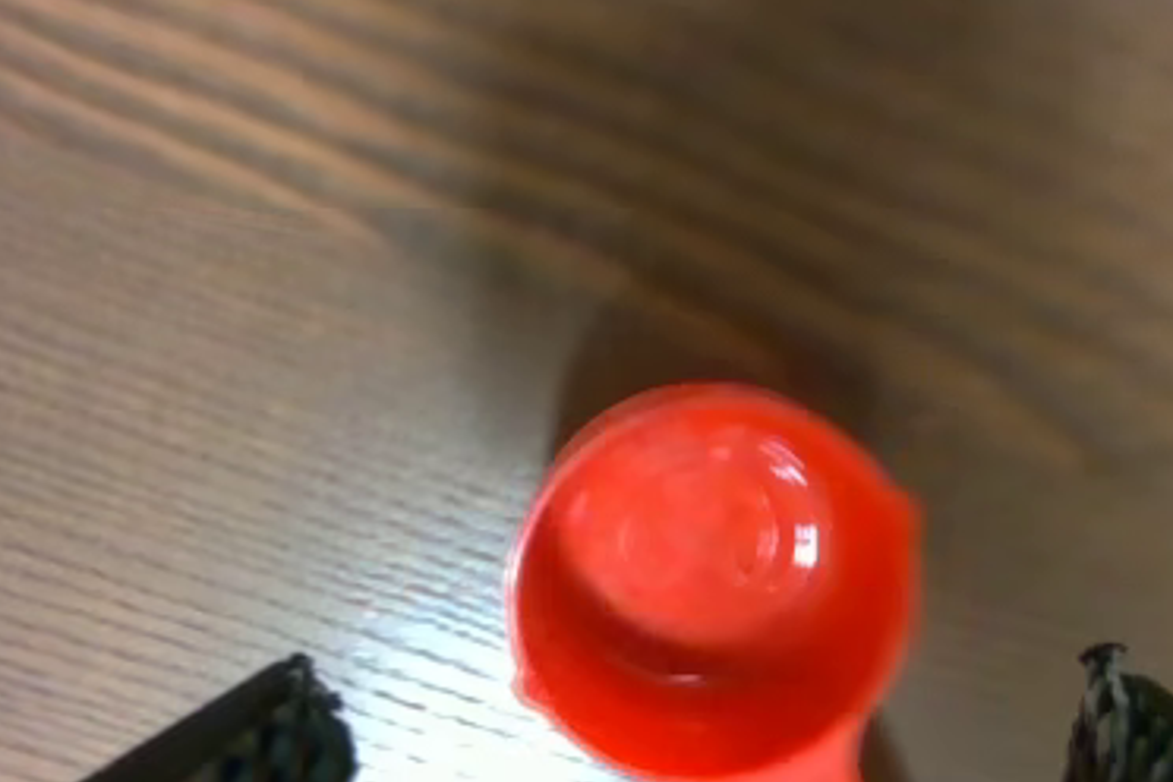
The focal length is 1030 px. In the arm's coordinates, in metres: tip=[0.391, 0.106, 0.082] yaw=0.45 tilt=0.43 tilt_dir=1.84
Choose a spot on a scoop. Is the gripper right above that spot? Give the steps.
Scoop: at (717, 543)
Where the gripper would land: (667, 547)
Offset right in the image ~ 0.009 m
Offset up in the image ~ 0.000 m
Image right, in the arm's axes = (cos(yaw), sin(yaw)) = (cos(0.45), sin(0.45)) = (0.900, 0.435)
Image up, in the arm's axes = (-sin(yaw), cos(yaw)) = (-0.435, 0.900)
Move = offset right * image right + offset up * image up = 0.009 * (0.900, 0.435) + 0.000 * (-0.435, 0.900) = (0.008, 0.004) m
Target = tip + move = (0.391, 0.106) + (0.008, 0.004) = (0.399, 0.110) m
Distance to move = sqrt(0.008**2 + 0.004**2) = 0.009 m
Lined up (within 0.02 m)? 0.009 < 0.02, so yes
